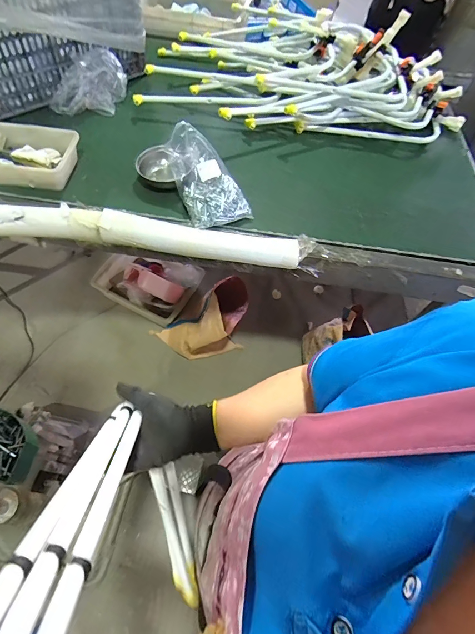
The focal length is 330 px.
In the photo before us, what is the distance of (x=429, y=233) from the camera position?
99.7 cm

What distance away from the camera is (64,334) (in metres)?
1.494

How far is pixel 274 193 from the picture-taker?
1025mm

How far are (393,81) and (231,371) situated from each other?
4.454 ft

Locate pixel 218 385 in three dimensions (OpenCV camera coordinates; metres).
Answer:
(-0.102, 0.344, 1.653)

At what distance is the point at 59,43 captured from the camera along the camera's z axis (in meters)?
0.912

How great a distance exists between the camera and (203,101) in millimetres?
1021

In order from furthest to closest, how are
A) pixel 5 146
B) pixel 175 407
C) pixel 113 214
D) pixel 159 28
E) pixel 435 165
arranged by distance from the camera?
1. pixel 159 28
2. pixel 435 165
3. pixel 5 146
4. pixel 113 214
5. pixel 175 407

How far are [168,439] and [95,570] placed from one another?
1.073 m

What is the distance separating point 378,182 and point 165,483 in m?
1.035

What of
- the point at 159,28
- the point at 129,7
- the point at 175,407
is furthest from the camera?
the point at 159,28

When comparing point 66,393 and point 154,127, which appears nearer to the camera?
point 154,127

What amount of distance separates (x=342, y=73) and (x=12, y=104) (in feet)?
3.804

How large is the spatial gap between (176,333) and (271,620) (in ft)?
4.668

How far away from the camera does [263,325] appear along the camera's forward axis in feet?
6.175

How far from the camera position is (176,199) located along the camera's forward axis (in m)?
0.863

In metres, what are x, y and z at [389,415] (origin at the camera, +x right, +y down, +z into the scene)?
(0.096, 0.062, 0.214)

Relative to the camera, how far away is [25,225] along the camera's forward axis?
2.486 feet

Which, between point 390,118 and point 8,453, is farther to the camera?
point 390,118

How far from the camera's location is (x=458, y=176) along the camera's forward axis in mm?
1120

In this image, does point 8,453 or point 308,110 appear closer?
point 8,453

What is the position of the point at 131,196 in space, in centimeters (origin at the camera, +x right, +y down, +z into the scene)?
(-28.0, -31.8, 84.4)

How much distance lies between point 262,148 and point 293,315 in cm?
103.6
